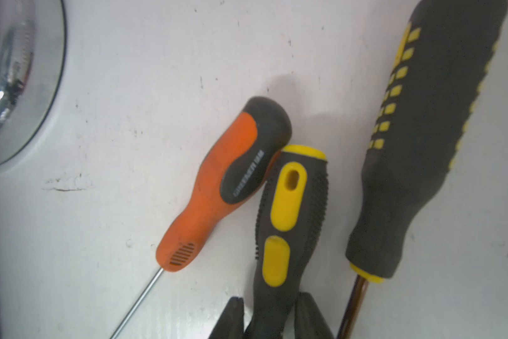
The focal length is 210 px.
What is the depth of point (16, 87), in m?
0.117
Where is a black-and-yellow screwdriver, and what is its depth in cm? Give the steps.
Location: (296, 188)
Edges: (256, 248), (308, 260)
Size in pixels = sqrt((308 - 256)^2 + (260 - 248)^2) = 53 px
Physical size ≈ 1.9 cm
Depth = focal length * physical size / size in pixels = 210 * 1.9 / 53 = 7.5 cm
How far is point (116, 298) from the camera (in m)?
0.121
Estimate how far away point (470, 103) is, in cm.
6.4
